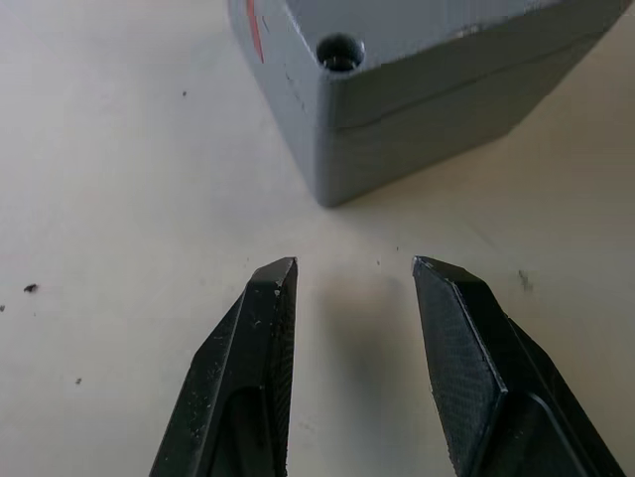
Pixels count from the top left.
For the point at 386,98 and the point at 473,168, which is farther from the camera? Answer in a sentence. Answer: That's the point at 473,168.
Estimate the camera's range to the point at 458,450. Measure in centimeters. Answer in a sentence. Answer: The camera is 7 centimeters from the point at 458,450.
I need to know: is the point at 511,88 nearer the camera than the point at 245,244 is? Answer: yes
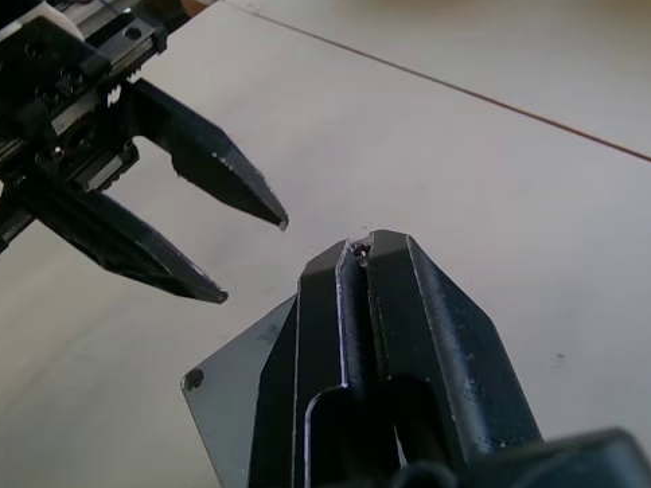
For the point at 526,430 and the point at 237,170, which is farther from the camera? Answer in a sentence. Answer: That's the point at 237,170.
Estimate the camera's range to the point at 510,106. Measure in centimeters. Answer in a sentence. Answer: The camera is 32 centimeters from the point at 510,106.
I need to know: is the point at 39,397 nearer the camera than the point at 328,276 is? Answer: no
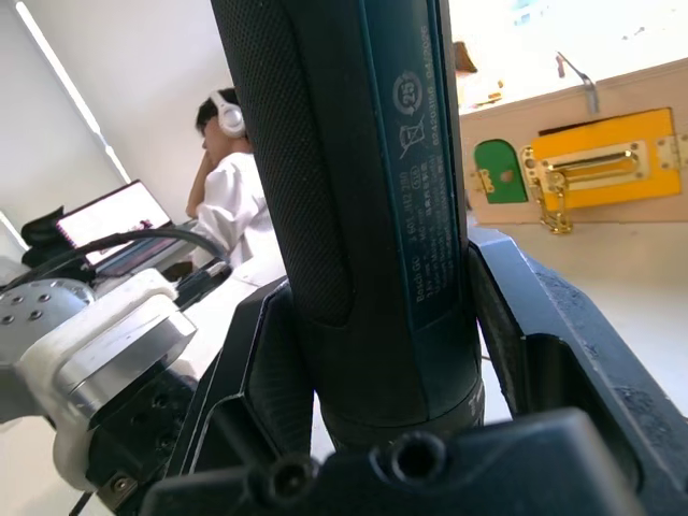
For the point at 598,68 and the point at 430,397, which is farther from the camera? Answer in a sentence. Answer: That's the point at 598,68.
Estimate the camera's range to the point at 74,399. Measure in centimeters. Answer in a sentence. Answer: The camera is 13 centimeters from the point at 74,399.
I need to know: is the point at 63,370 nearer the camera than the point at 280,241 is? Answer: no
